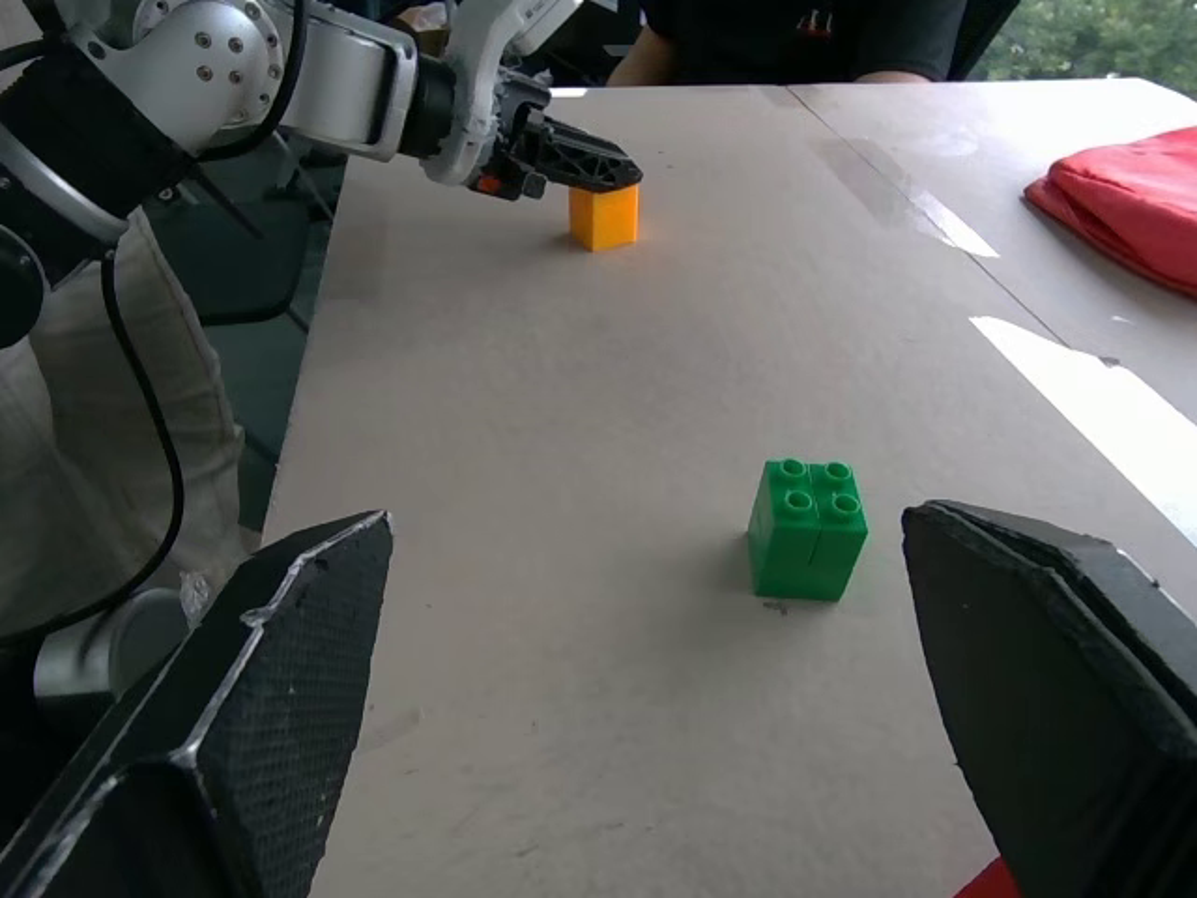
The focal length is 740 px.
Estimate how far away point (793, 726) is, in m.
0.217
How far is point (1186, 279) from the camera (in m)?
0.391
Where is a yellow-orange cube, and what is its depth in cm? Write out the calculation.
Position in the image: (605, 219)
Opposite edges: (571, 219), (637, 217)
Span in the image = sqrt((637 - 571)^2 + (219 - 217)^2) = 66 px
True span ≈ 3.8 cm
Depth = focal length * true span / span in the image = 740 * 3.8 / 66 = 42.6 cm
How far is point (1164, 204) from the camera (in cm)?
41.0
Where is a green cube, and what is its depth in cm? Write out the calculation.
Position in the image: (808, 528)
Opposite edges: (805, 597), (810, 464)
Span in the image = sqrt((810 - 805)^2 + (597 - 464)^2) = 133 px
True span ≈ 4.5 cm
Depth = focal length * true span / span in the image = 740 * 4.5 / 133 = 25.0 cm
